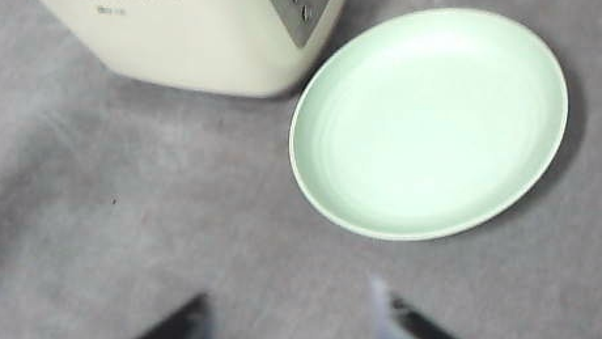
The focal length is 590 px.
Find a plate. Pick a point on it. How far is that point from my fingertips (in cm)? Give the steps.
Where the fingertips would meet: at (297, 305), depth: about 13.4 cm
Plate: at (428, 124), depth: about 42.7 cm
Ahead = object depth - fingertip depth = 42.7 - 13.4 = 29.3 cm
Right of the fingertips: about 9.4 cm
Down from the fingertips: about -7.4 cm
Straight-line distance = sqrt(ahead^2 + right^2 + down^2) = sqrt(29.3^2 + 9.4^2 + (-7.4)^2) = 31.6 cm
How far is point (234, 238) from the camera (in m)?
0.47
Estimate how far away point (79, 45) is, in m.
0.67
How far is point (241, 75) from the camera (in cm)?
48.2
